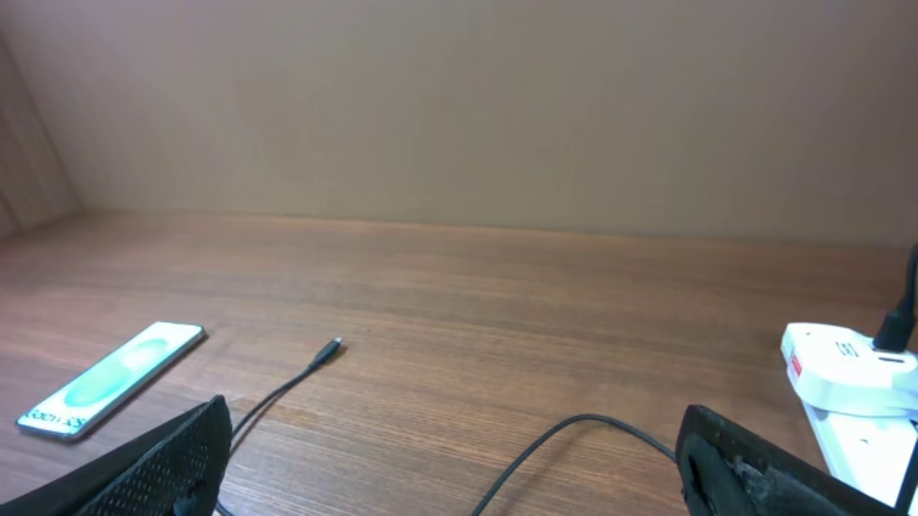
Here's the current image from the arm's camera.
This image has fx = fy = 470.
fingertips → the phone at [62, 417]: 431 mm
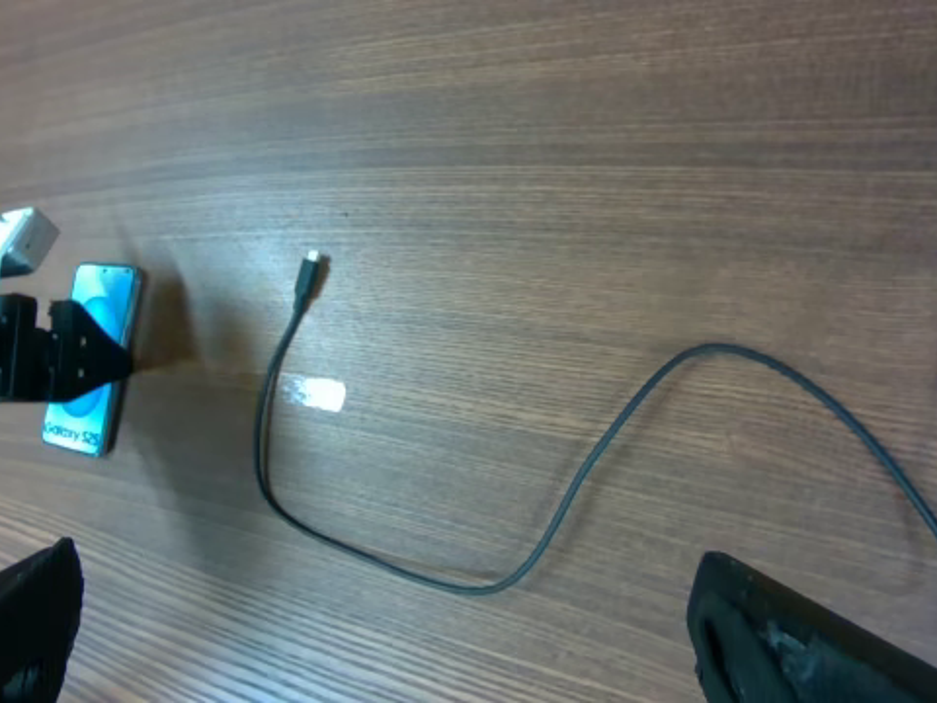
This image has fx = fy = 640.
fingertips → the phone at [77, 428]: 441 mm
